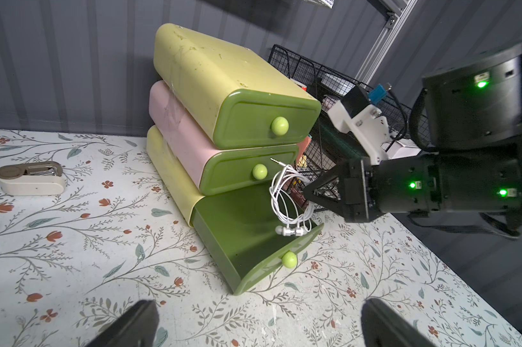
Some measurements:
[request] To get the tool pointing straight at the drawer near column 240, row 99, which way do I go and by how much? (Unit: cm) Answer in a sentence.
[reply] The gripper is lined up with the drawer near column 240, row 99 once it moves 1.7 centimetres left and 6.2 centimetres up.
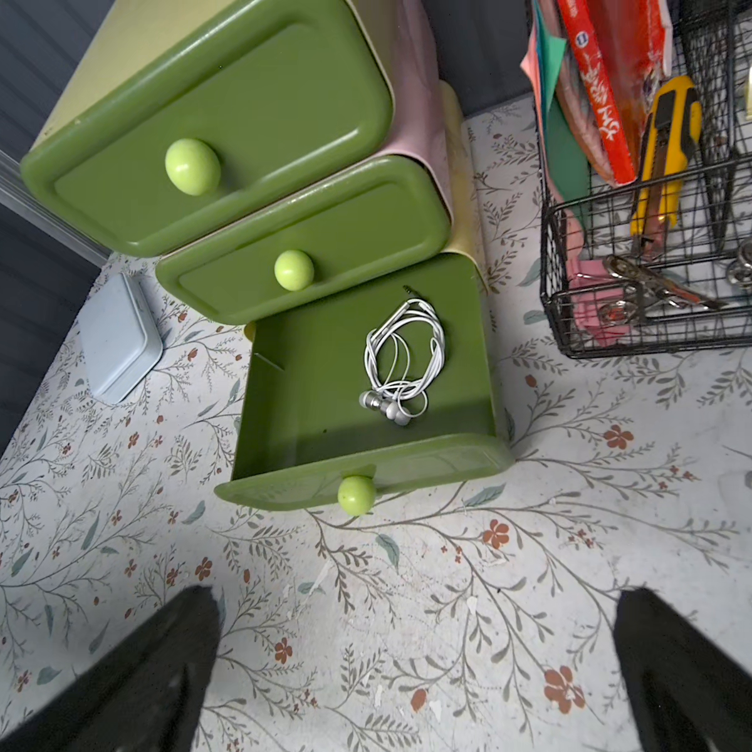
[request] To get the tool pointing straight at the drawer near column 269, row 82, which way do I go and by how much? (Unit: cm) Answer in a sentence.
[reply] The gripper is lined up with the drawer near column 269, row 82 once it moves 6.5 centimetres left and 10.9 centimetres up.
